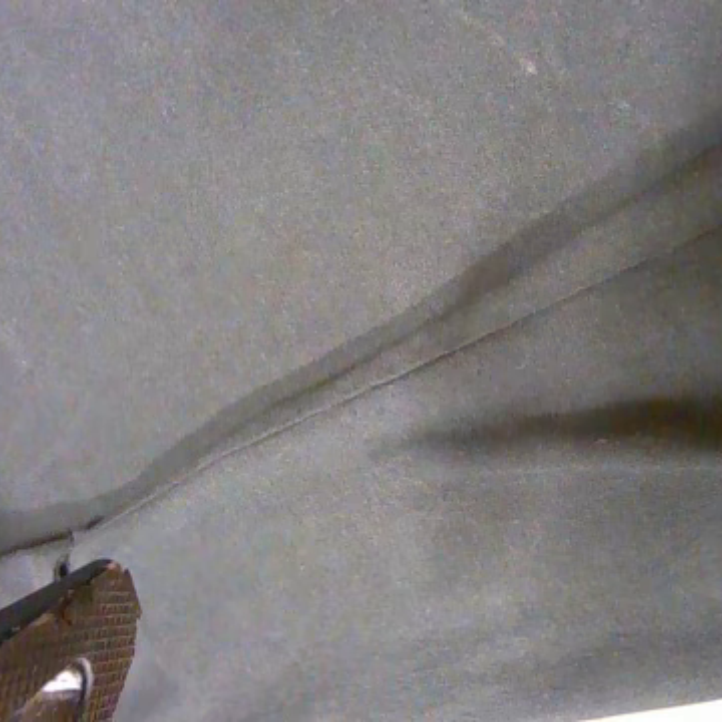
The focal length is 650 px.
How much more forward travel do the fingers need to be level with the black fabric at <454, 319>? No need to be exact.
10 centimetres

